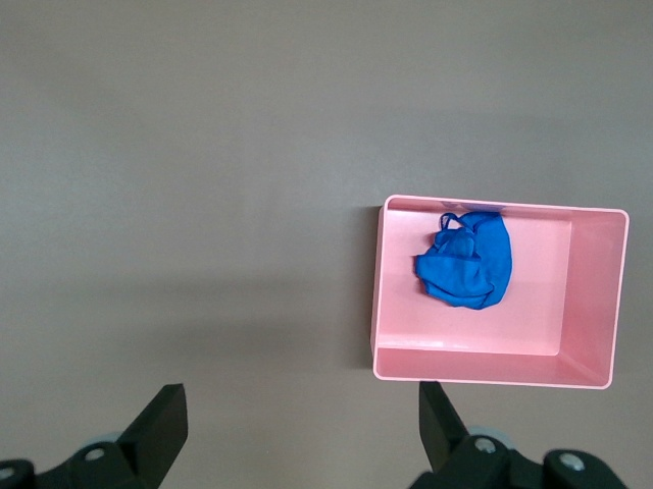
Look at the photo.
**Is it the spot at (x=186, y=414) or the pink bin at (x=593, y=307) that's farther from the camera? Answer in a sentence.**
Of the spot at (x=186, y=414) and the pink bin at (x=593, y=307), the more remote from the camera is the pink bin at (x=593, y=307).

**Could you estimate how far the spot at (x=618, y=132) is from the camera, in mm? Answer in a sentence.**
From the lens, the spot at (x=618, y=132) is about 605 mm away.

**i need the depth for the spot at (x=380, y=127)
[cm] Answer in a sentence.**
Looking through the camera, the spot at (x=380, y=127) is about 59.6 cm away.

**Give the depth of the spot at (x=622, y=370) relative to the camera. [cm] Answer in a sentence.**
The distance between the lens and the spot at (x=622, y=370) is 63.2 cm.

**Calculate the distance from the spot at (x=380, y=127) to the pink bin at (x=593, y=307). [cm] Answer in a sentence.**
The distance from the spot at (x=380, y=127) to the pink bin at (x=593, y=307) is 40.6 cm.

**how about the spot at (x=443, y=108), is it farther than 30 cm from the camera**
yes

